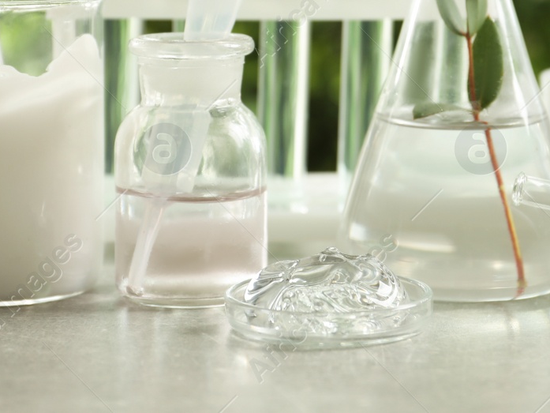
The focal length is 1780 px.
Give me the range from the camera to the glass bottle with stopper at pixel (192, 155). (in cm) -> about 59.0 centimeters
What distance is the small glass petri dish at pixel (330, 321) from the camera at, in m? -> about 0.558 meters
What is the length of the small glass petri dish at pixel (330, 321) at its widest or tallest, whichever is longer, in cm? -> about 6.3 centimeters
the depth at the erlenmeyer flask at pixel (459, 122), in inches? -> about 23.8 inches
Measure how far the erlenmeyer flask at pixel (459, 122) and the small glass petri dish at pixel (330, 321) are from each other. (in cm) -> about 8.7 centimeters
